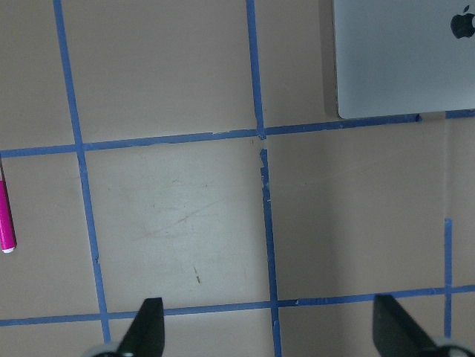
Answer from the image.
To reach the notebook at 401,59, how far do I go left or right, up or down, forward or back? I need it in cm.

To land the fingertips on the notebook at 401,59, translate the gripper 18.6 centimetres right, 17.5 centimetres up and 28.8 centimetres forward.

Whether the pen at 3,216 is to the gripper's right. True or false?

False.

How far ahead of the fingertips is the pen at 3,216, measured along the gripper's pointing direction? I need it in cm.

Looking down the gripper's axis, the fingertips are behind the pen at 3,216 by 29.8 centimetres.

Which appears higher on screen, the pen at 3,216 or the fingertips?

The pen at 3,216 is higher in the 2D image.

